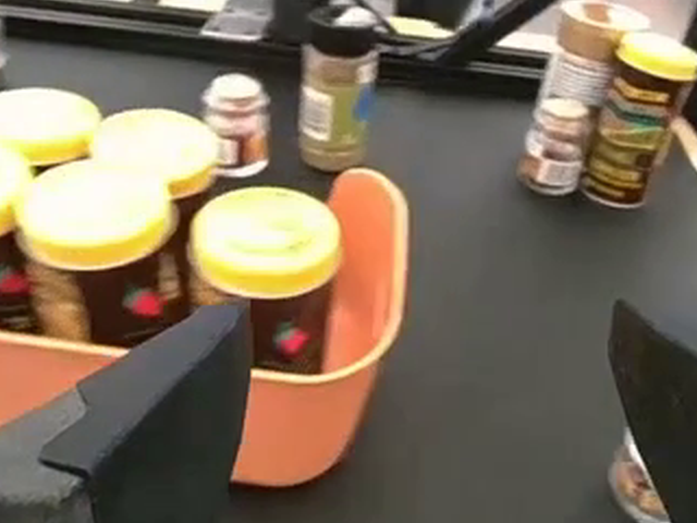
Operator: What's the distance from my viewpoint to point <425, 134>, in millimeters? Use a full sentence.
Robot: Relative to the camera, point <425, 134> sits at a depth of 548 mm.
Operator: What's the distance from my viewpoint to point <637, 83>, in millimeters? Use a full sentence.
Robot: Relative to the camera, point <637, 83> sits at a depth of 441 mm.
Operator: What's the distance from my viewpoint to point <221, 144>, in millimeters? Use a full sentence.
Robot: Relative to the camera, point <221, 144> sits at a depth of 460 mm.
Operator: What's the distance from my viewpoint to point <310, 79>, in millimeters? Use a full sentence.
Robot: Relative to the camera, point <310, 79> sits at a depth of 457 mm.
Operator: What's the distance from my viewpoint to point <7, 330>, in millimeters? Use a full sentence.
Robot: Relative to the camera, point <7, 330> sits at a depth of 265 mm.
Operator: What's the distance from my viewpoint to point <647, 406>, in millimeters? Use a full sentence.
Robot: Relative to the camera, point <647, 406> sits at a depth of 94 mm.
